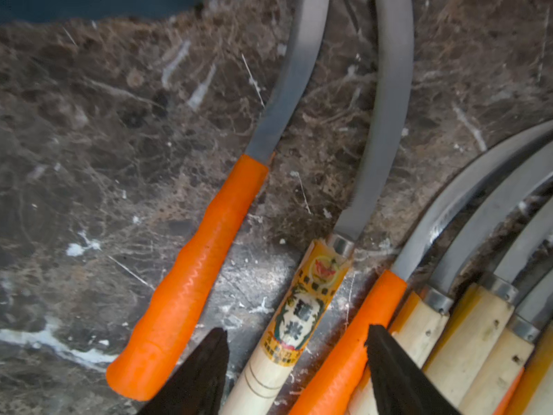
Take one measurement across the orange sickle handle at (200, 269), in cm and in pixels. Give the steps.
Actual size ≈ 13.9 cm
Endpoints: (123, 395), (264, 165)
Size in pixels = sqrt((264 - 123)^2 + (395 - 165)^2) = 270 px
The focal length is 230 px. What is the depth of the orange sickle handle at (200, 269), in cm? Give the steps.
Depth = focal length * actual size / size in pixels = 230 * 13.9 / 270 = 11.8 cm
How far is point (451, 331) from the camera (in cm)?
12.9
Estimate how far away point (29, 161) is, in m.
0.123
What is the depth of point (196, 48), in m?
0.113
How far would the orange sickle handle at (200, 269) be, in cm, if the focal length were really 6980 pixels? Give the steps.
Depth = focal length * actual size / size in pixels = 6980 * 13.9 / 270 = 359.3 cm
